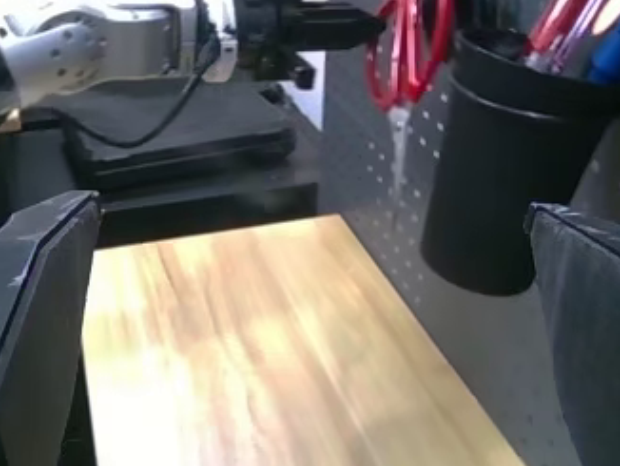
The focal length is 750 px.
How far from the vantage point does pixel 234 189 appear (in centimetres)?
109.6

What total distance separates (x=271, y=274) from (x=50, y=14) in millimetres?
391

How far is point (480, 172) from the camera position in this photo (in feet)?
1.168

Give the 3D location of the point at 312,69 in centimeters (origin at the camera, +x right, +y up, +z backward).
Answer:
(0.0, 11.3, -51.8)

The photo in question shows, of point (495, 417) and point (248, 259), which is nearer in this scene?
point (495, 417)

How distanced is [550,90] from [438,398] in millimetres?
343

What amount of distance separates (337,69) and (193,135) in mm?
394

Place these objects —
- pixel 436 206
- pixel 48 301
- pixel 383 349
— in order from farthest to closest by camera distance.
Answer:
1. pixel 383 349
2. pixel 436 206
3. pixel 48 301

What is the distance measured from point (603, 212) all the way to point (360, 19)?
20.4 centimetres

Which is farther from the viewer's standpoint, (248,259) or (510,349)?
(248,259)

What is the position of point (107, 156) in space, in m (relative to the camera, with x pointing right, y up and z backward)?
(-0.292, 0.108, -1.060)

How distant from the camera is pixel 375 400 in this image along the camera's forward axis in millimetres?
604

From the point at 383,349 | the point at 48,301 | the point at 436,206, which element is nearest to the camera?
the point at 48,301

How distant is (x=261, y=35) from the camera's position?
0.473 meters

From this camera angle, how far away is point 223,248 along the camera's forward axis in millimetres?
779

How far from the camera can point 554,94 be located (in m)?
0.326

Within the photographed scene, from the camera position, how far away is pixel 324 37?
19.96 inches

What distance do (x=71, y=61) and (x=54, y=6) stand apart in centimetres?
3.2

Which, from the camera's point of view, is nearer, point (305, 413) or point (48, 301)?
point (48, 301)

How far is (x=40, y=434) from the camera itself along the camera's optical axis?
0.093 m

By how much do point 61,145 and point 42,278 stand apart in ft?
3.829

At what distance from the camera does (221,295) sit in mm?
709

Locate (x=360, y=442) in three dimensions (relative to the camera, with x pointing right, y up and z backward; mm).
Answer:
(34, -152, -568)
